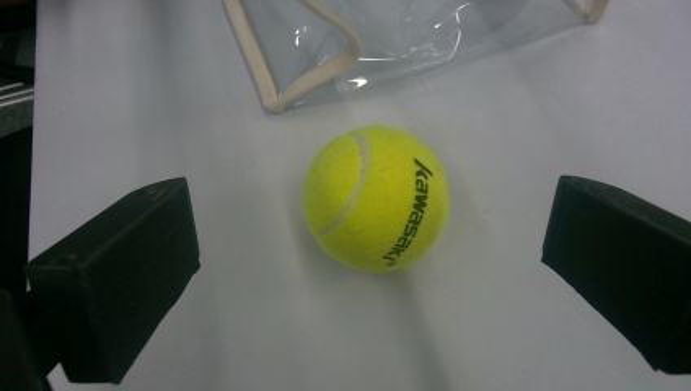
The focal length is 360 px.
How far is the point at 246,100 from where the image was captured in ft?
0.769

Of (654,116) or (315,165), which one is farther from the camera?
(654,116)

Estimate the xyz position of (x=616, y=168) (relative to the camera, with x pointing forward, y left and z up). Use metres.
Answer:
(0.205, -0.159, 0.016)

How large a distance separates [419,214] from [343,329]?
0.074 meters

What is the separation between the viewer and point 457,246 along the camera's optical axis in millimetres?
189

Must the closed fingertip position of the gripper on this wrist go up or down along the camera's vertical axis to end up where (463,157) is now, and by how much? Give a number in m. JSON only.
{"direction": "up", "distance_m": 0.029}

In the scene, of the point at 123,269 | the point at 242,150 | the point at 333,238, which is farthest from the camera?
the point at 242,150

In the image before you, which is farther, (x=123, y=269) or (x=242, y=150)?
(x=242, y=150)

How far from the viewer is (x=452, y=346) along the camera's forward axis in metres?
0.168

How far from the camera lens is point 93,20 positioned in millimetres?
275

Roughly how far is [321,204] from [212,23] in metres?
0.203

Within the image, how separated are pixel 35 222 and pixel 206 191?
3.95 inches

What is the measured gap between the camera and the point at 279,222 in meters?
0.198

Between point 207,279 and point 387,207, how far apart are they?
108 mm

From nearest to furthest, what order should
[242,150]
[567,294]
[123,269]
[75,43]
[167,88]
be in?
[123,269] → [567,294] → [242,150] → [167,88] → [75,43]

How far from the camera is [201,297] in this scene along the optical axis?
0.182 meters

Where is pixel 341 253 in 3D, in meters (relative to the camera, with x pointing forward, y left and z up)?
(0.149, 0.001, -0.024)

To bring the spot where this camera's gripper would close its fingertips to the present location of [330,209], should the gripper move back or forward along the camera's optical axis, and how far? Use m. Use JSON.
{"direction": "forward", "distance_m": 0.030}

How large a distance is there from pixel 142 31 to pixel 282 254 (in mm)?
212

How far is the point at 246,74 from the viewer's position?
0.244 m

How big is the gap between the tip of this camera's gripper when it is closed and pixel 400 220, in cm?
2.8

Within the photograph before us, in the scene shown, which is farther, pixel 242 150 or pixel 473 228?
pixel 242 150

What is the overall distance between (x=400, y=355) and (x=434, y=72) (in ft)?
0.587

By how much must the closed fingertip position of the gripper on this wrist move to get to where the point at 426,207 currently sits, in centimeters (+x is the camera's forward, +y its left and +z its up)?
(2.8, -2.3, 0.2)

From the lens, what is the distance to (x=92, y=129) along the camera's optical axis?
230 mm

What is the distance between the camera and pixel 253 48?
0.808ft

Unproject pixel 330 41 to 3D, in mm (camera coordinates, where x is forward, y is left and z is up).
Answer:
(257, 11, 112)
